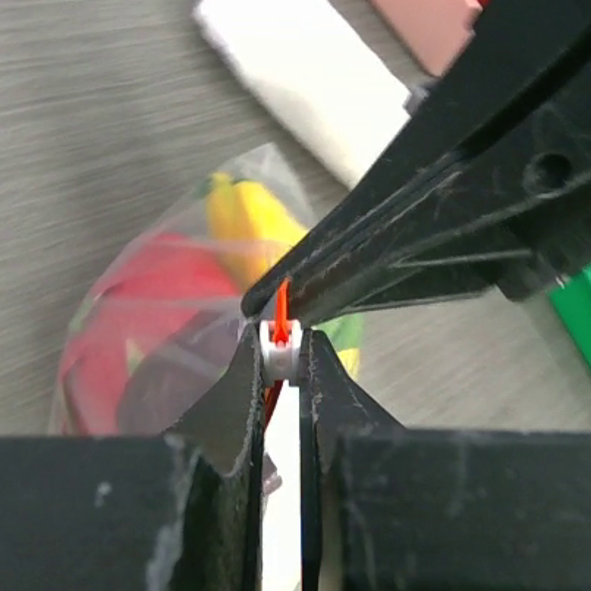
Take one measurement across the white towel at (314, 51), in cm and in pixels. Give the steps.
Physical span ≈ 8.1 cm
Opposite edges: (261, 101), (346, 22)
Span in the image = √((346 − 261)² + (101 − 22)²) = 116 px
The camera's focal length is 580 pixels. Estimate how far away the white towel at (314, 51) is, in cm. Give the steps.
Depth = focal length × physical span ÷ span in the image = 580 × 8.1 ÷ 116 = 40.5 cm
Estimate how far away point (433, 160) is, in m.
0.136
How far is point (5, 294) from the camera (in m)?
0.322
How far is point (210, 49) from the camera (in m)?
0.416
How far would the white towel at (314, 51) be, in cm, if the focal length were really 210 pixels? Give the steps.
Depth = focal length × physical span ÷ span in the image = 210 × 8.1 ÷ 116 = 14.7 cm
